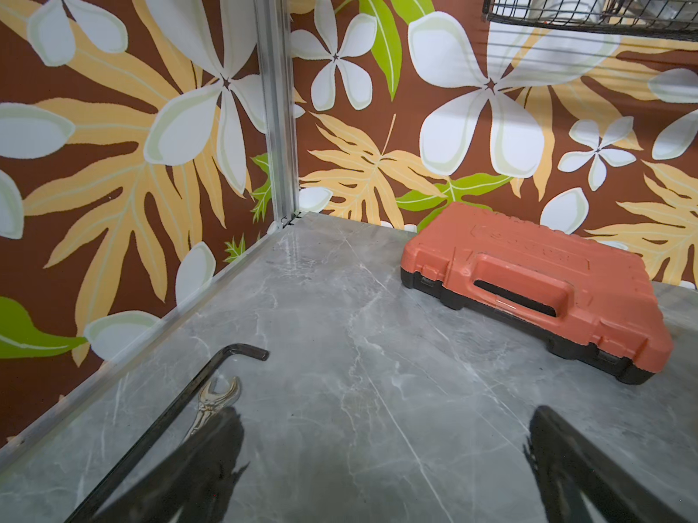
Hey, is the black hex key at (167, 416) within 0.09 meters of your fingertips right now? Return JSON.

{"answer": false}

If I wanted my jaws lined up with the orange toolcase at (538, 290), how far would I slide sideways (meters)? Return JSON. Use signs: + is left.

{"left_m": -0.17}

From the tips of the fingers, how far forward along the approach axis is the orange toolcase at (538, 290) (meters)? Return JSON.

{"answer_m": 0.21}

